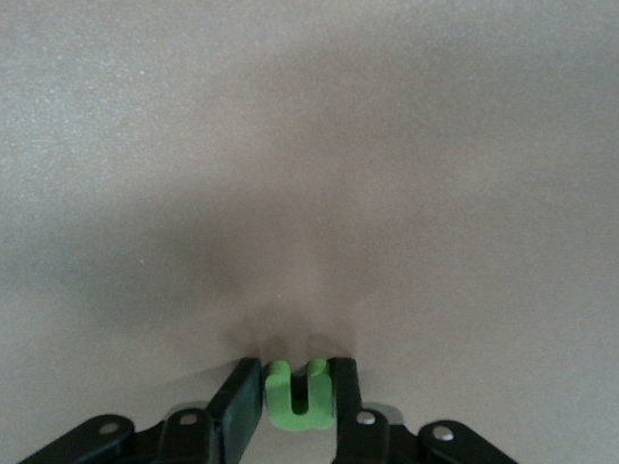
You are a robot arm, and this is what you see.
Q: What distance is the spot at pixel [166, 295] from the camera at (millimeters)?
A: 147 millimeters.
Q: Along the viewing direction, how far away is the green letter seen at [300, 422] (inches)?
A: 5.9 inches.
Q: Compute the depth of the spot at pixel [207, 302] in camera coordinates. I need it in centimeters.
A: 14.8 centimeters.
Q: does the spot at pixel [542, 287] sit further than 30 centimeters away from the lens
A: No.
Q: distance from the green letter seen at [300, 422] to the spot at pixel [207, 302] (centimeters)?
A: 5.1 centimeters.
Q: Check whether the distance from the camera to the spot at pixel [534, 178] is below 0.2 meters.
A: Yes.
